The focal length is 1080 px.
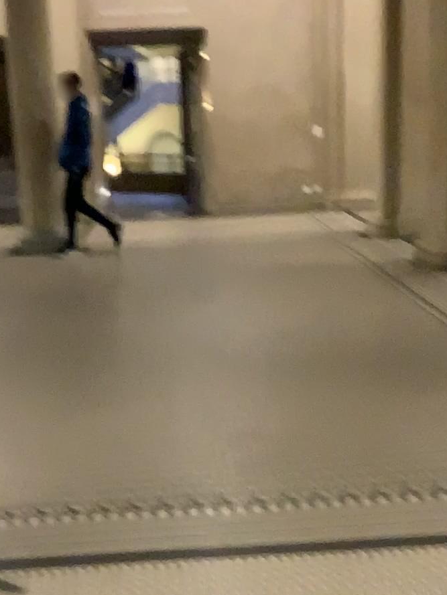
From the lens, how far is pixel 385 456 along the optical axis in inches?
190

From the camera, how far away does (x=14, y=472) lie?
473 centimetres

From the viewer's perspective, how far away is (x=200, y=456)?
489 cm

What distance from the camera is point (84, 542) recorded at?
399 centimetres

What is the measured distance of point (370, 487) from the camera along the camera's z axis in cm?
447
